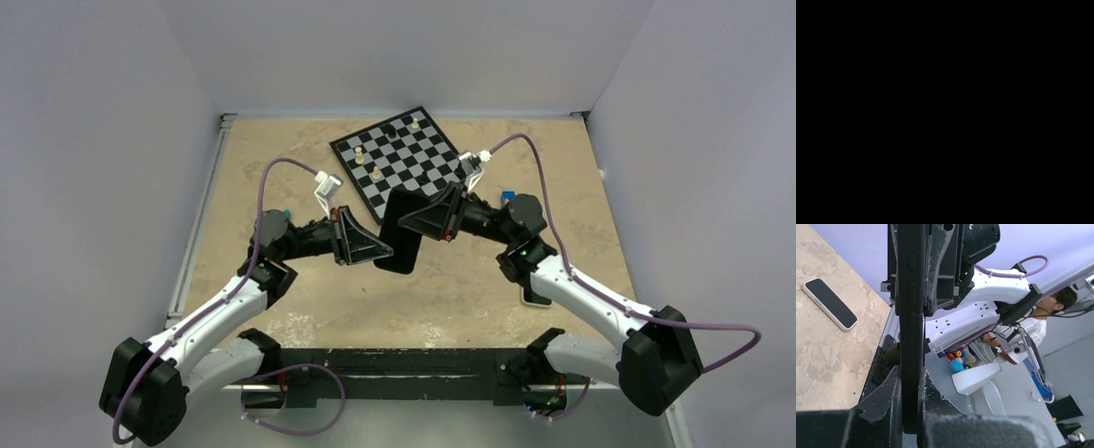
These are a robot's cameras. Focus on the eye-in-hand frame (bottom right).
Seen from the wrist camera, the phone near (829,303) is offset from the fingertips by 23 cm to the left.
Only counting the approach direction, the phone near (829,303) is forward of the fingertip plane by 32 cm.
